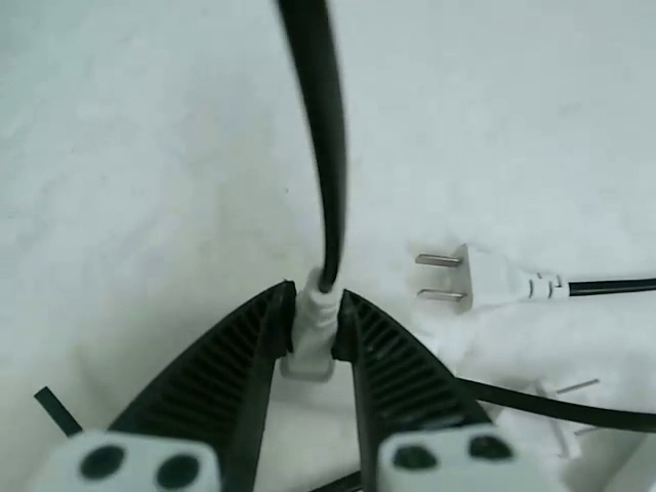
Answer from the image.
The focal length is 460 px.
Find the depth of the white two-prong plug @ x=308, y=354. 12.8 cm
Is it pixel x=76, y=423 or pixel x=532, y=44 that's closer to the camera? Pixel x=76, y=423
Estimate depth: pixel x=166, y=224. 17.0 cm
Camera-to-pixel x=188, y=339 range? 15.6 cm
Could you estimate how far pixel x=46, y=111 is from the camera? 18.7 cm
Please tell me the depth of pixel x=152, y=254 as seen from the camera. 16.6 cm
